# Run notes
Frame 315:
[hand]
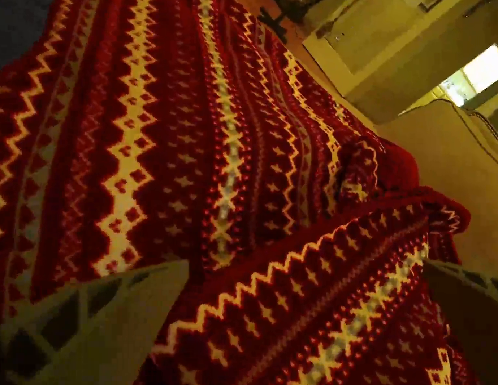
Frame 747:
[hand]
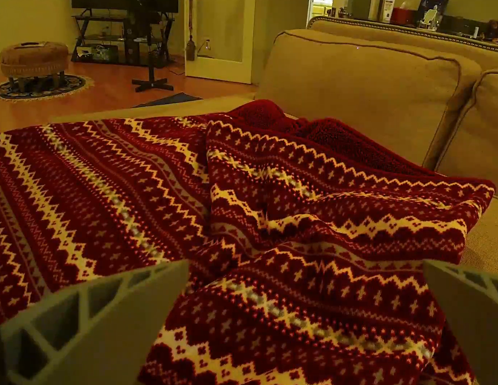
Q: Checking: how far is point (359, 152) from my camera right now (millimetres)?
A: Approx. 496 mm.
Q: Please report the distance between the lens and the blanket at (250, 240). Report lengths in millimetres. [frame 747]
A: Approx. 438 mm.
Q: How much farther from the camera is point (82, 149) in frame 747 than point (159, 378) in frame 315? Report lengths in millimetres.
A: 421 mm.
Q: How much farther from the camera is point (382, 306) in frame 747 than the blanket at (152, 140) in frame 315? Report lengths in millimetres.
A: 58 mm.
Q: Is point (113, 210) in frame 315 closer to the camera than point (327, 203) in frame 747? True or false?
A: True.
